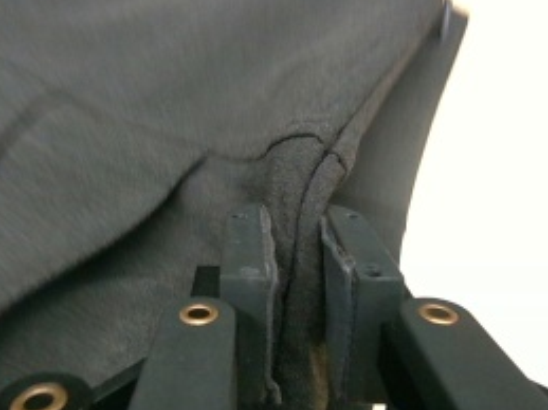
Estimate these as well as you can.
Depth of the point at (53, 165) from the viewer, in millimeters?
156 mm
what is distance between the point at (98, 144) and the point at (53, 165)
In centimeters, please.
1.7 cm
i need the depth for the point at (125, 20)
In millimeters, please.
181 mm
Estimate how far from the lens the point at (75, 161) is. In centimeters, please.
15.8 cm
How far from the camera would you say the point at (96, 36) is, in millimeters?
178 mm
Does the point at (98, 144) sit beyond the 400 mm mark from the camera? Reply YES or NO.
NO
